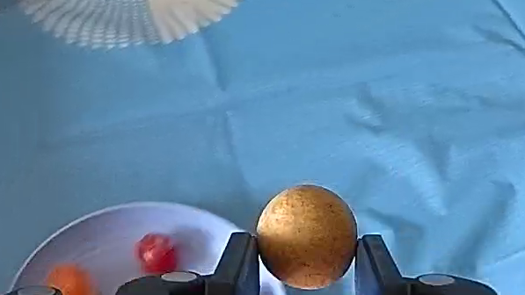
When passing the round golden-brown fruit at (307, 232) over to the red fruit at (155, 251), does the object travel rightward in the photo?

no

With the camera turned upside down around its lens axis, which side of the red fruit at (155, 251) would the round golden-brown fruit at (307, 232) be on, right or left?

left

